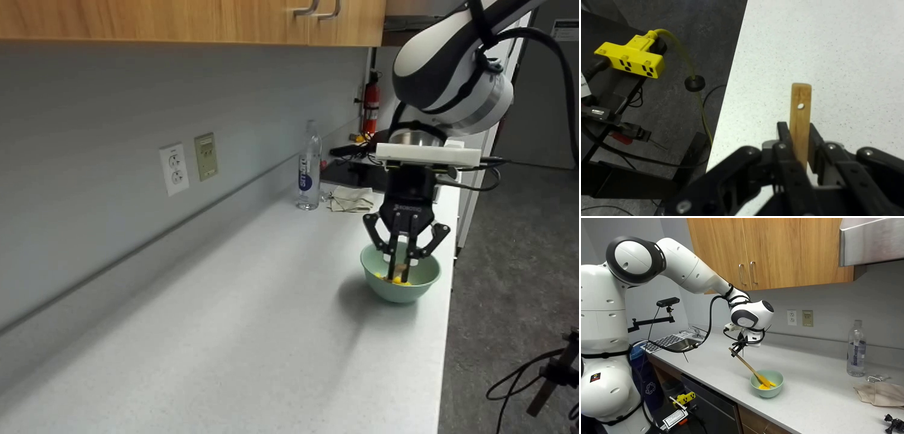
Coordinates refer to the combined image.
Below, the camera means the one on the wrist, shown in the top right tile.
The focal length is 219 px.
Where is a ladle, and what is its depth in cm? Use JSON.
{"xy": [801, 120], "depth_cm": 14.7}
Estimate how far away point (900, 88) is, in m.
0.393
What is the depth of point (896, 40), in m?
0.432
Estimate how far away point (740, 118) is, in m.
0.369
